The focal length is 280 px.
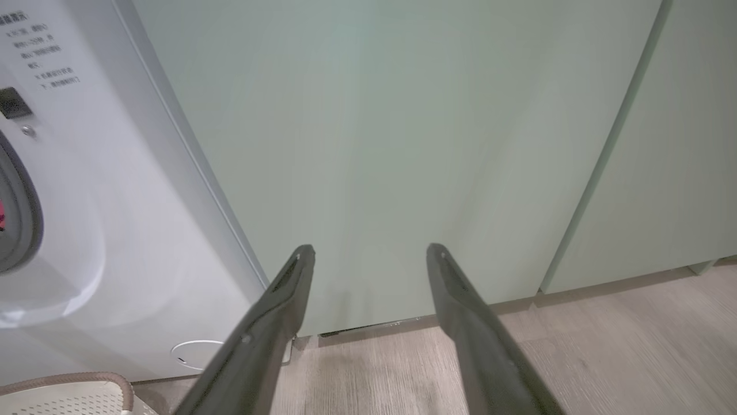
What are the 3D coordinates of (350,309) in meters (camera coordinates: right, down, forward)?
(-0.030, 0.124, 0.453)

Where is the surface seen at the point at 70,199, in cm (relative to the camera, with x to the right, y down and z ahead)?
(-30.4, -3.4, 27.2)

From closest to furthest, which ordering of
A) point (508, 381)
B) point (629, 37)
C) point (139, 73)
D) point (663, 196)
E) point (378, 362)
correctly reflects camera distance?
point (508, 381) → point (139, 73) → point (629, 37) → point (663, 196) → point (378, 362)

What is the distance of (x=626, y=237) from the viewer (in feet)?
1.415

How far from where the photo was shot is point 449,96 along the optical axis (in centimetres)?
25.6

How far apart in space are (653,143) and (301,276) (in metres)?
0.444

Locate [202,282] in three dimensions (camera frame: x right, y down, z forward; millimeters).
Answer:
(-208, 62, 348)

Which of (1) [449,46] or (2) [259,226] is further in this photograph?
(2) [259,226]

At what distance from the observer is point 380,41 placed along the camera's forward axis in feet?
0.724

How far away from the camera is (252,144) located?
0.260 metres

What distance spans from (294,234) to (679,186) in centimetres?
53.1

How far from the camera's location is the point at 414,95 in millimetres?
252

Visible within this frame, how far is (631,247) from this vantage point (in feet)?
1.479

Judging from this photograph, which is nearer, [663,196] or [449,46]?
[449,46]

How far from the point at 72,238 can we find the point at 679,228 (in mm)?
853

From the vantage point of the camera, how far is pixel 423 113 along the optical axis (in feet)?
0.865

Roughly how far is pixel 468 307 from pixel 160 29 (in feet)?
0.892

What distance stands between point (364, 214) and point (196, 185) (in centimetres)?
17.7

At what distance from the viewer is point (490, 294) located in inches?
19.05

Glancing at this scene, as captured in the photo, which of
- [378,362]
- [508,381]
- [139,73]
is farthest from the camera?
[378,362]

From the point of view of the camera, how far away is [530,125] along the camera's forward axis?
11.30 inches

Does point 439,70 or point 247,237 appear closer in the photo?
point 439,70

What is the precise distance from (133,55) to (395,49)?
20.3cm
